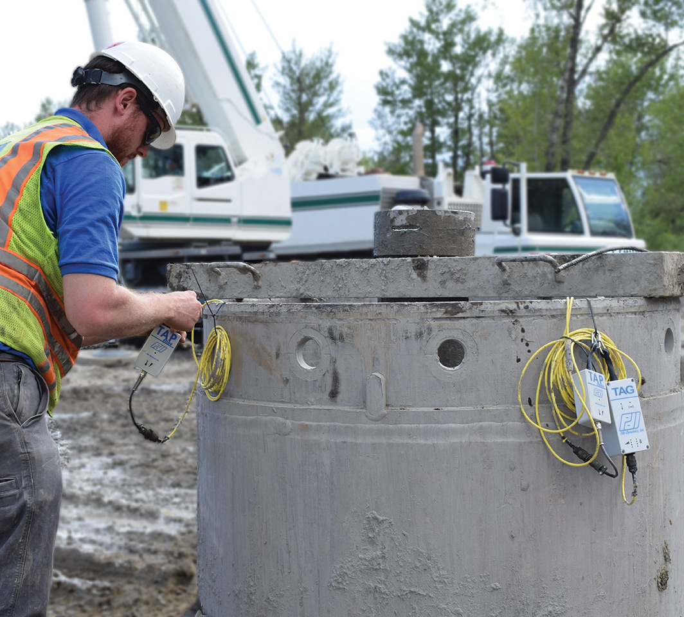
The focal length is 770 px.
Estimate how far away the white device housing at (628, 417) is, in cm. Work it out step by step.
Edges: (611, 380), (627, 454)
True size ≈ 20.7 cm
Size in the image = √((627 - 611)² + (454 - 380)²) = 76 px
Distance = focal length × true size / size in the image = 770 × 20.7 / 76 = 209.7 cm
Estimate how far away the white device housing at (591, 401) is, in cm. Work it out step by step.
Edges: (583, 369), (590, 426)
True size ≈ 15.5 cm
Size in the image = √((590 - 583)² + (426 - 369)²) = 57 px
Distance = focal length × true size / size in the image = 770 × 15.5 / 57 = 209.4 cm
